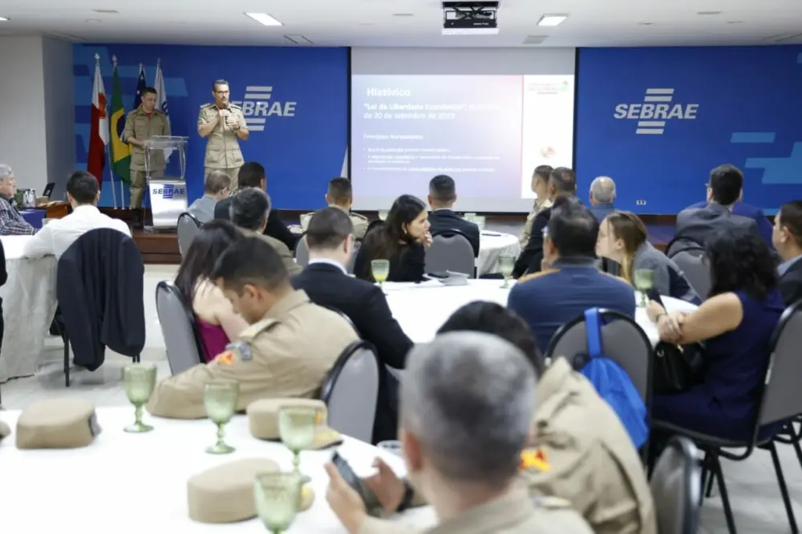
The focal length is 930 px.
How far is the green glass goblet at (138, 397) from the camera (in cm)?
233.0
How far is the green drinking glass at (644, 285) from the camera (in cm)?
425.4
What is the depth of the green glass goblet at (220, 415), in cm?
216.4
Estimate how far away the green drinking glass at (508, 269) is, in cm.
475.4
